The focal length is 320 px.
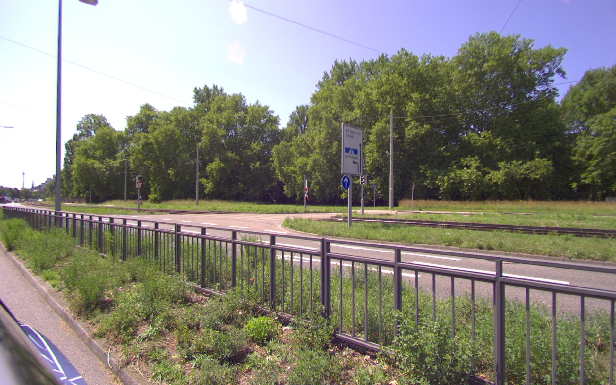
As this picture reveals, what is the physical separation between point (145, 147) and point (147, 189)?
16.7 metres

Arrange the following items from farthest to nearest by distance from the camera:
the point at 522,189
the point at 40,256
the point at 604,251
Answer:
the point at 522,189, the point at 604,251, the point at 40,256

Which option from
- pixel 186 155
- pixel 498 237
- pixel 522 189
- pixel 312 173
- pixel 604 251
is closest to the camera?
pixel 604 251

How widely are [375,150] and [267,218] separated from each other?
2378 centimetres

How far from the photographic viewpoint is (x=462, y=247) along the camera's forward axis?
977 cm

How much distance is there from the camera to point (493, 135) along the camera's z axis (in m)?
39.6

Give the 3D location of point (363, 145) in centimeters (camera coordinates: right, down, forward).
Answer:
(269, -201, 1435)

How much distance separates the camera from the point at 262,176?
63.5m

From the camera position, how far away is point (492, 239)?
394 inches

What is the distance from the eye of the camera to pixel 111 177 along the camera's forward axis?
78826 mm

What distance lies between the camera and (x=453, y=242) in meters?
10.1

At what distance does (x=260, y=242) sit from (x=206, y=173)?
5781cm

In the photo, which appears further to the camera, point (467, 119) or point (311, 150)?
point (311, 150)

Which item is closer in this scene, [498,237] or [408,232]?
[498,237]

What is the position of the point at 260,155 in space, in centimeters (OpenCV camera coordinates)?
(-845, -695, 6368)

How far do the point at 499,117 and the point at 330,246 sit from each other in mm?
41167

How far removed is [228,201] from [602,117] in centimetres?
6290

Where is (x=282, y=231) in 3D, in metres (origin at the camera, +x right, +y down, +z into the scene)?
(-1.02, 1.91, 15.72)

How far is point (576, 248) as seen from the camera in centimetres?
841

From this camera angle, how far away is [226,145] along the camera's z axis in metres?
65.3

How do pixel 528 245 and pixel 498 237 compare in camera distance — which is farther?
pixel 498 237

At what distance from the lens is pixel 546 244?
8.98 metres

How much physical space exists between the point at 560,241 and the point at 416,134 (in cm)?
3215
